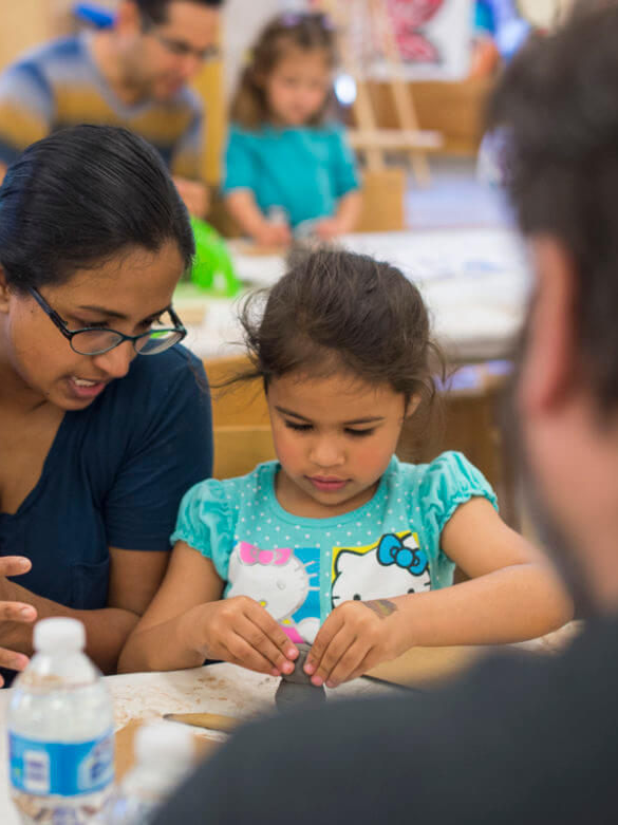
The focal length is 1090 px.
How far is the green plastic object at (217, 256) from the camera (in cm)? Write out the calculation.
Opposite edges: (207, 221), (205, 292)
Real size ≈ 20.3 cm
Apparent size = sqrt((207 - 205)^2 + (292 - 221)^2) = 71 px
Distance = focal length * real size / apparent size = 1090 * 20.3 / 71 = 311.6 cm
